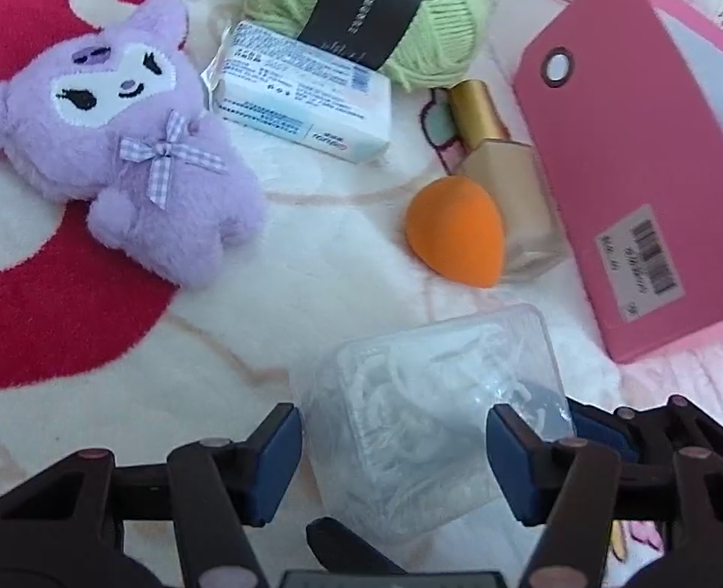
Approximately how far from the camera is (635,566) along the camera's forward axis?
224mm

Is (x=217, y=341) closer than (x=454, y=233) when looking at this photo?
Yes

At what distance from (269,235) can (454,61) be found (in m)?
0.13

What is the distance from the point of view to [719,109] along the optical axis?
0.42 metres

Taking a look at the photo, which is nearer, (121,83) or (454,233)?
(121,83)

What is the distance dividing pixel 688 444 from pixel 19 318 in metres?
0.23

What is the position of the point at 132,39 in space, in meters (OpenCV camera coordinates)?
(-0.084, -0.091, 0.177)

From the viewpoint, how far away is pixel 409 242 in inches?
9.36

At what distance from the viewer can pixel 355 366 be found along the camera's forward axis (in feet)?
0.48

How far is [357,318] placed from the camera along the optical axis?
0.707 ft

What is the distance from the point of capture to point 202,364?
18.0cm

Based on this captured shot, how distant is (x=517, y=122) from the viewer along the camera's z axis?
1.056 feet

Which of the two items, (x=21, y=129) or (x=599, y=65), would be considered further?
(x=599, y=65)

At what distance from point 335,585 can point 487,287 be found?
0.20 meters

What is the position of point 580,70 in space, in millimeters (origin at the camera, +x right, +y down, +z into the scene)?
(122, -126, 281)

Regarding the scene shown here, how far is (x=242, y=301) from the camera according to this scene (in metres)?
0.20

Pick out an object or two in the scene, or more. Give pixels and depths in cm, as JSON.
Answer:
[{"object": "pink box", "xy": [678, 178], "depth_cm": 23.2}, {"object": "blanket", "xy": [9, 426], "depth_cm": 14.1}, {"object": "gold-capped bottle", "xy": [505, 185], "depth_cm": 25.8}, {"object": "purple plush", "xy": [122, 132], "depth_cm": 16.1}, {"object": "orange sponge", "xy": [457, 230], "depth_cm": 22.7}, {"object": "wrapped soap", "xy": [302, 95], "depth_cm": 22.5}]

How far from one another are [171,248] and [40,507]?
0.344ft
